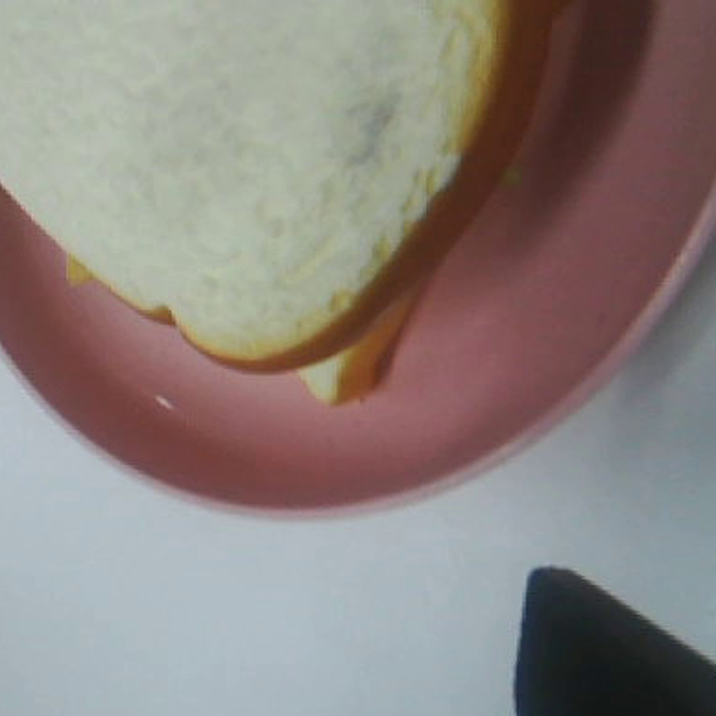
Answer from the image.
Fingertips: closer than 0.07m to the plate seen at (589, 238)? no
